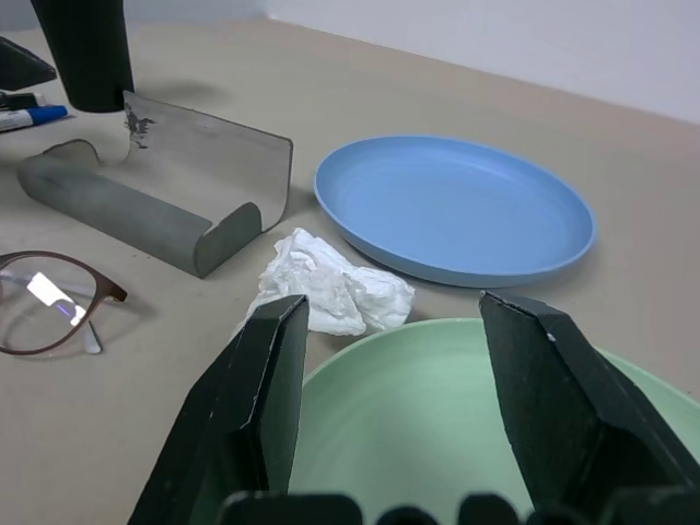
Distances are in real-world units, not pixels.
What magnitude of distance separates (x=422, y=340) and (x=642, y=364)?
11.4 cm

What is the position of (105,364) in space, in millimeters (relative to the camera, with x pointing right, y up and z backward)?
(-104, -43, -185)

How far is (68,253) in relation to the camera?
0.242m

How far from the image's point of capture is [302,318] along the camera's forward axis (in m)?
0.094

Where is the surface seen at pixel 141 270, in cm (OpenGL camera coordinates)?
(-11.1, -0.3, -23.4)

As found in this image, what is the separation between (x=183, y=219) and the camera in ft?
0.751

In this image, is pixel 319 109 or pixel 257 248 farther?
pixel 319 109

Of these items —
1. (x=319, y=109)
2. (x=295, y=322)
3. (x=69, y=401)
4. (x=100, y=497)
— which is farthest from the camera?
(x=319, y=109)

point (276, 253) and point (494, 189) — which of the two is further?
point (494, 189)

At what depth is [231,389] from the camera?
0.066 m

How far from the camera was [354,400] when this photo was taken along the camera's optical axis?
0.172 m

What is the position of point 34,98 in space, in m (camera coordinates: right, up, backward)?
(-0.298, 0.159, -0.407)

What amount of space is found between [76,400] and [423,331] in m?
0.144

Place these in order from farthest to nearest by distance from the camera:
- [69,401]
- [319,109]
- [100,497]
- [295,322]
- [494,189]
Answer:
[319,109]
[494,189]
[69,401]
[100,497]
[295,322]

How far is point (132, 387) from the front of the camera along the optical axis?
0.580ft

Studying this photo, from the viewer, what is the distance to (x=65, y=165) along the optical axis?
27.0 centimetres

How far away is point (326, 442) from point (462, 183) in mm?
241

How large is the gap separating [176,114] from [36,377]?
19.3 cm

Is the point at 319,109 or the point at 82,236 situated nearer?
the point at 82,236

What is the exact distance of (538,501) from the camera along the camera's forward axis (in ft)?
0.239

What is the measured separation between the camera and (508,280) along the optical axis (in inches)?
8.99

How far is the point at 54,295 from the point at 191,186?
0.396 feet

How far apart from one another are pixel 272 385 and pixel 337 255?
0.147 m
